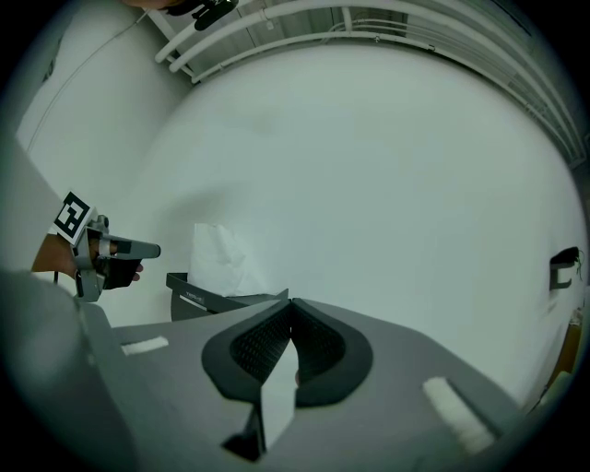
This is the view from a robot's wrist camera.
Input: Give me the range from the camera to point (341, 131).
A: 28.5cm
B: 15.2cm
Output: A
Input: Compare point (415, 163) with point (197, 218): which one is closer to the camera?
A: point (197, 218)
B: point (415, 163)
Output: B
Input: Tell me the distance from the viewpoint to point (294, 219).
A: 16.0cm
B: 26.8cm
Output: B
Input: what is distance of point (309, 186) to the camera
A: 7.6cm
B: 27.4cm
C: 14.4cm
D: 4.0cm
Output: B
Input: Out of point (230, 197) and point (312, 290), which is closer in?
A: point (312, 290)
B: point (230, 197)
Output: A
